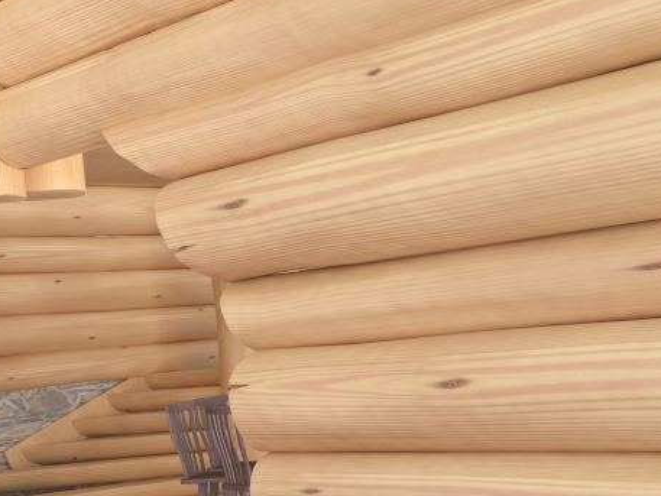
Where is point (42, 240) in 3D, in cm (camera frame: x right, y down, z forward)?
(-250, -5, 1142)

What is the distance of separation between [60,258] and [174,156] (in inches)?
225

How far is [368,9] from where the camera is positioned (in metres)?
4.99

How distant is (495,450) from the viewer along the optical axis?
4675 millimetres

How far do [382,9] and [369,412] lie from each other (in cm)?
155

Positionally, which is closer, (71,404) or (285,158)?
(285,158)

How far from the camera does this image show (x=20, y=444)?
438 inches

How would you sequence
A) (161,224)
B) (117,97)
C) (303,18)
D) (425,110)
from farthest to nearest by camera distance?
(117,97) > (161,224) > (303,18) > (425,110)

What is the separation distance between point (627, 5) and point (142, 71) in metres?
2.70

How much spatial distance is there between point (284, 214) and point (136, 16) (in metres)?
1.57

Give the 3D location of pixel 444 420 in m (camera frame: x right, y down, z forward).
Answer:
(0.42, 0.64, 4.70)

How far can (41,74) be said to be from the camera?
7133 millimetres

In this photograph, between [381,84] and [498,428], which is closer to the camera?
[498,428]

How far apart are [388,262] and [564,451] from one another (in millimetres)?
1151

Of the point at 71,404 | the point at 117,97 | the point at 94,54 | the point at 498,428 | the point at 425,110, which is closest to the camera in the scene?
the point at 498,428

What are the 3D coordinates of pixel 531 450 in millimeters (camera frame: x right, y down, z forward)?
(723, 729, 4550)

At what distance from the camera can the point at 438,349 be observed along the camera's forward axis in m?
4.79

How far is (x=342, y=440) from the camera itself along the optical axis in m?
5.21

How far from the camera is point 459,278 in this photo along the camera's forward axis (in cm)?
478

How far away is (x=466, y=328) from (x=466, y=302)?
13 cm

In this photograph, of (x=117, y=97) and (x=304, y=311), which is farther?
(x=117, y=97)

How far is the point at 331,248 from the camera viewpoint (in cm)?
523

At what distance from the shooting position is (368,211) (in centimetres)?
493
